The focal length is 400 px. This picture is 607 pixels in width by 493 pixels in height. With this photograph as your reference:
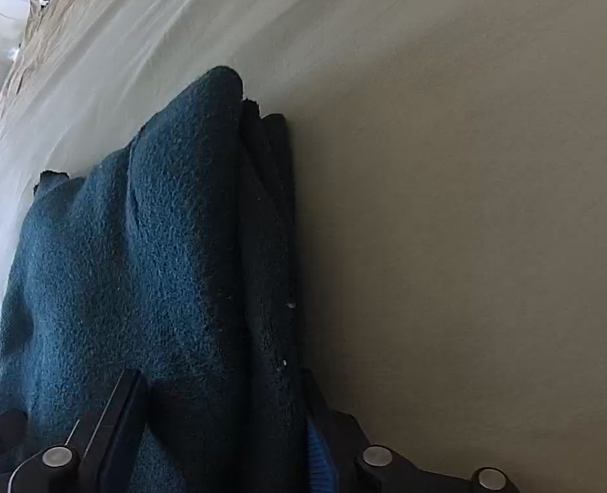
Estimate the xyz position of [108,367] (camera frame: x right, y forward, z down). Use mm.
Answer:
(-81, 149, 51)

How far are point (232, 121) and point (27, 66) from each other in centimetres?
102.6

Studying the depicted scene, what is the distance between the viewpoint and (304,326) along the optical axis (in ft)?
0.49

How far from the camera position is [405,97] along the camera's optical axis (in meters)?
0.15

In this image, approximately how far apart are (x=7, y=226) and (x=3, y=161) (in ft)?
0.81

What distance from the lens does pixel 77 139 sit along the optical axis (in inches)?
13.65

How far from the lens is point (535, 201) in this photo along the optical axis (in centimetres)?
11.4

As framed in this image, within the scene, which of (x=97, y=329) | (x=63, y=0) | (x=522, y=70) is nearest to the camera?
(x=522, y=70)

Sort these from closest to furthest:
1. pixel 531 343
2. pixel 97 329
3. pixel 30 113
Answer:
pixel 531 343
pixel 97 329
pixel 30 113

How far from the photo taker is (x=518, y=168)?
120mm

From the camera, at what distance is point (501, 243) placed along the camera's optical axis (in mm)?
118

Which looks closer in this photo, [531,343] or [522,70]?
[531,343]

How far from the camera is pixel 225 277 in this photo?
133 mm

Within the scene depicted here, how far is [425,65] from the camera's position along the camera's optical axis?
150mm

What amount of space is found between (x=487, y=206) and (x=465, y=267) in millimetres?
22

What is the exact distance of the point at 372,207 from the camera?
0.487 feet

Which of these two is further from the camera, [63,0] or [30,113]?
[63,0]

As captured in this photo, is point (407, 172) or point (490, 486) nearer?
point (490, 486)

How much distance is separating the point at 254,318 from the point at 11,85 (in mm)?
1220

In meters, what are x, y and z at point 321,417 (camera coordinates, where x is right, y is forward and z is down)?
(0.006, 0.102, 0.046)

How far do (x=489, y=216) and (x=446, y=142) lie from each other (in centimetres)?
3.2

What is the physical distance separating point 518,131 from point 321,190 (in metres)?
0.08

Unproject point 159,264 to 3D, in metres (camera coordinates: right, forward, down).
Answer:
(-0.055, 0.148, 0.007)
